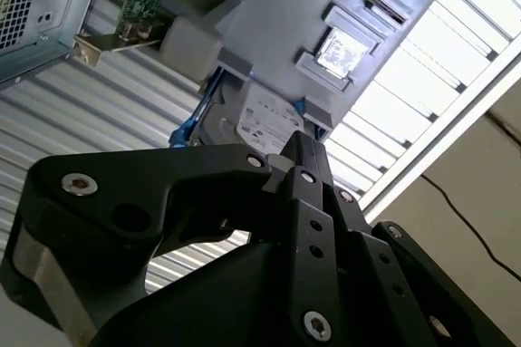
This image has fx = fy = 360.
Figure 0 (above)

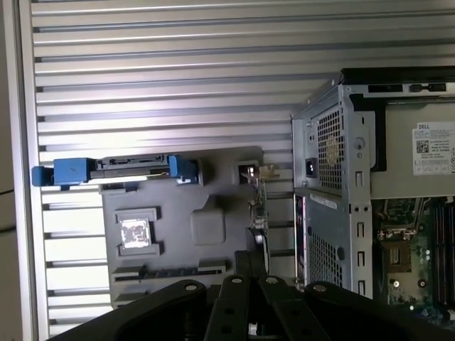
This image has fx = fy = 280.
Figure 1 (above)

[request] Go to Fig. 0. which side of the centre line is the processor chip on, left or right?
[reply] right
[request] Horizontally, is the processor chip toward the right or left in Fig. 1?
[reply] left
